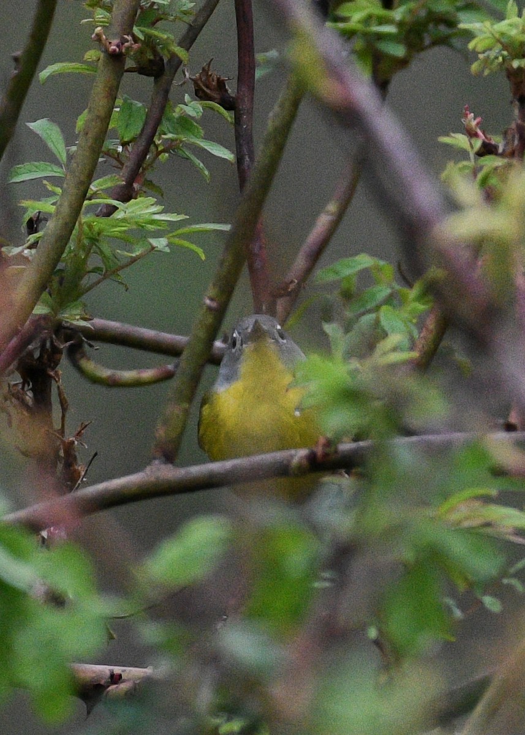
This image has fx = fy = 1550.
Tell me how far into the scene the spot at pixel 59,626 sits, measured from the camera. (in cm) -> 44.2
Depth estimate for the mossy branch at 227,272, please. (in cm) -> 64.3
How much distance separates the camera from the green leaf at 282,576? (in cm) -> 44.2
